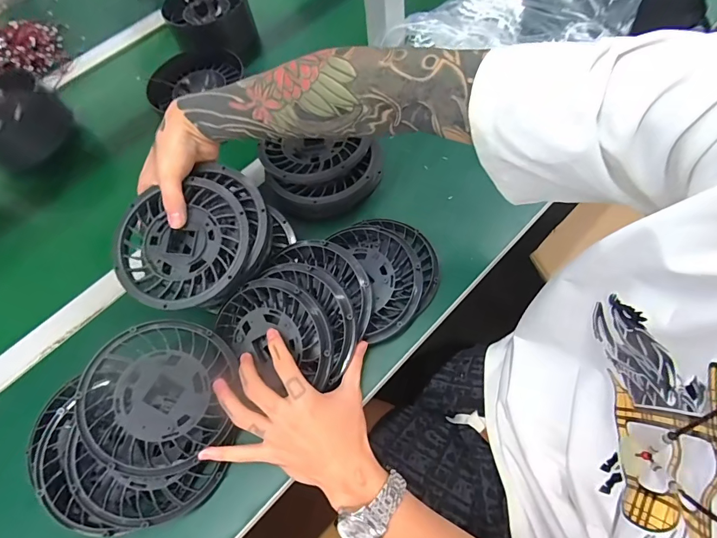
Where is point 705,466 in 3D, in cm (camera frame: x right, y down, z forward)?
(22.3, 12.7, 25.6)

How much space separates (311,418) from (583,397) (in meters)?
0.29

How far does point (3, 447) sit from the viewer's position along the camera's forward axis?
0.42 meters

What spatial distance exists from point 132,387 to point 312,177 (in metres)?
0.27

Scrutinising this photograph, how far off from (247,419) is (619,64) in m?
0.38

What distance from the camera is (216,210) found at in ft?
1.35

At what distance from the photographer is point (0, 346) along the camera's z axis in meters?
0.93

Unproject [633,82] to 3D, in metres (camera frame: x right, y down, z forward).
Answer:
(0.160, -0.108, 0.232)

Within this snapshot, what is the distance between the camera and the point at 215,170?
1.381 ft

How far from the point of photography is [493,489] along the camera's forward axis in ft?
1.50

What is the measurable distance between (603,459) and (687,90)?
0.34m

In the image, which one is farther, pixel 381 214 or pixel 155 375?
pixel 381 214

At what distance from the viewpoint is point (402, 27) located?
20.83 inches

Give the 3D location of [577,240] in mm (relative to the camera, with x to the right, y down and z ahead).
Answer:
(440, -57, 801)

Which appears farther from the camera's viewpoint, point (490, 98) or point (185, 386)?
point (185, 386)

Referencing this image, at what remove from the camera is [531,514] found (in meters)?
0.44

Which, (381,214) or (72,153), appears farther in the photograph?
(72,153)

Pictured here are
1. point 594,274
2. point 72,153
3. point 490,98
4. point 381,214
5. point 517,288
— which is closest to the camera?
point 490,98

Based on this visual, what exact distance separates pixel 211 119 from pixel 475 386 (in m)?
0.46

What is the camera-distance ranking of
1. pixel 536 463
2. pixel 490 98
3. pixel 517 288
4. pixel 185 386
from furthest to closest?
pixel 517 288
pixel 536 463
pixel 185 386
pixel 490 98

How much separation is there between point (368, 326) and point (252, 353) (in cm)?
11.9

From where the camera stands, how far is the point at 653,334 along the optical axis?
28.9 centimetres

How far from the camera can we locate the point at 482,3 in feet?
2.01
